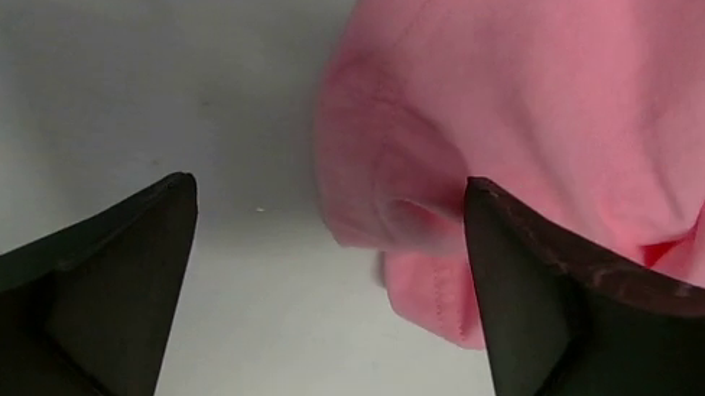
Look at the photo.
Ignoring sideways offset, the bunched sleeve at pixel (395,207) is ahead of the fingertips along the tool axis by 1 centimeter.
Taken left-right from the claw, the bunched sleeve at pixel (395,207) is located 2 centimeters to the right.
